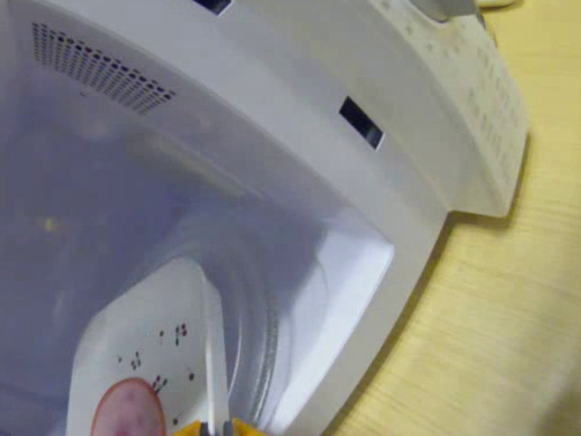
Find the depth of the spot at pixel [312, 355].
Its depth is about 15 centimetres.
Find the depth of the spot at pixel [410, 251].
Its depth is about 17 centimetres.
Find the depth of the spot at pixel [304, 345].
Its depth is about 16 centimetres.
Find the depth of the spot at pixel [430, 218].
Its depth is about 18 centimetres.
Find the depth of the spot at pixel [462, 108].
Its depth is about 13 centimetres.
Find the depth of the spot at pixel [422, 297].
Its depth is about 18 centimetres.
